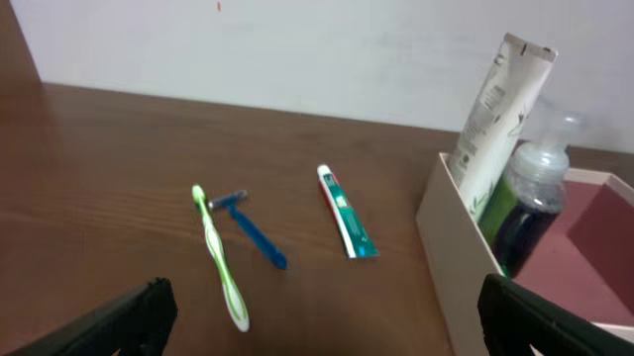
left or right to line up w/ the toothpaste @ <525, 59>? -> Pretty sure it's right.
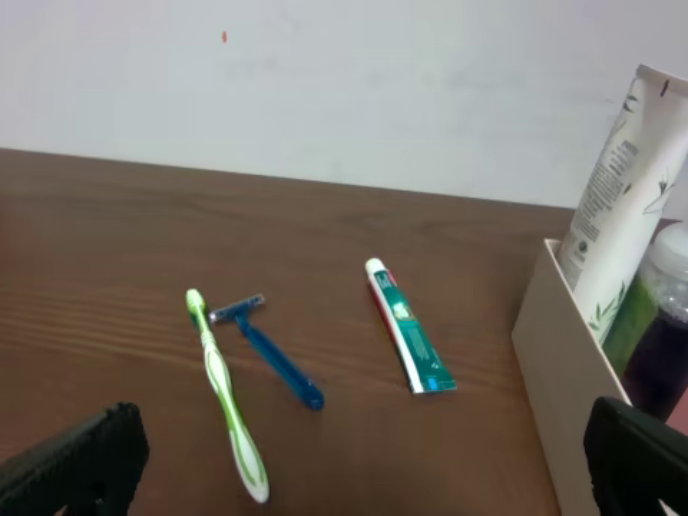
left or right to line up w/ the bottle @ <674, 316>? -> Pretty sure it's right.
